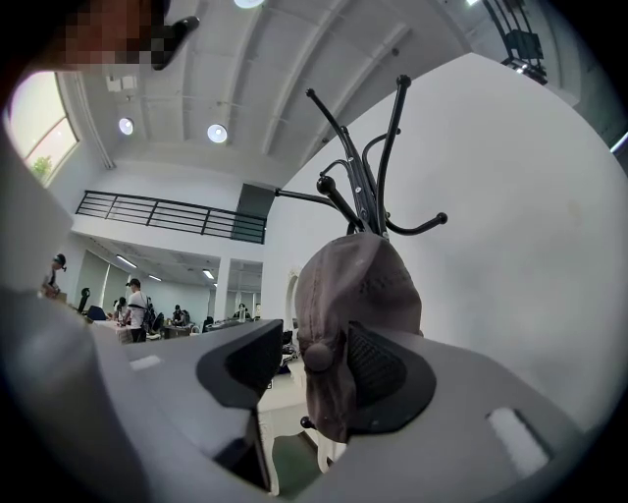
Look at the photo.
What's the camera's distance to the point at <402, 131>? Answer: Approximately 50.4 cm
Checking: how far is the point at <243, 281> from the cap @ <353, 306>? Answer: Approximately 572.3 cm
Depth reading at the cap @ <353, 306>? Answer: Approximately 10.6 cm
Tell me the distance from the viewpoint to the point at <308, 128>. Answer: Approximately 391.0 cm
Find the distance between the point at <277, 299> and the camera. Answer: Approximately 186.6 cm
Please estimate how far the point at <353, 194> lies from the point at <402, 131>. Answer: Approximately 58.2 cm
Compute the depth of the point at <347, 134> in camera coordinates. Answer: Approximately 32.4 cm
